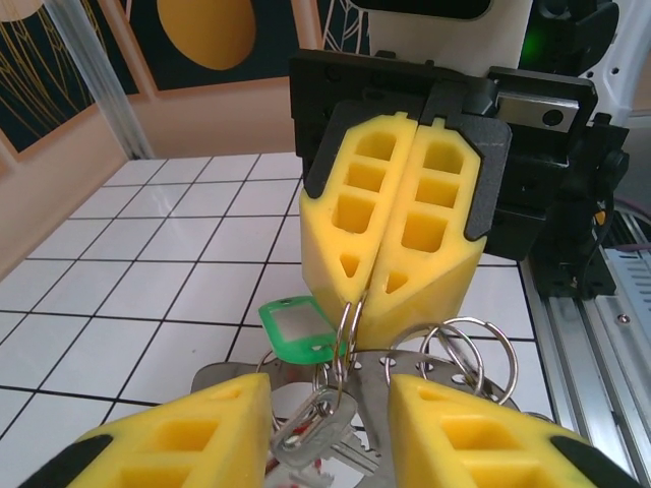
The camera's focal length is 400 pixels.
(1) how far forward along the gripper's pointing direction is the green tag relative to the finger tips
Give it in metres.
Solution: About 0.024 meters.
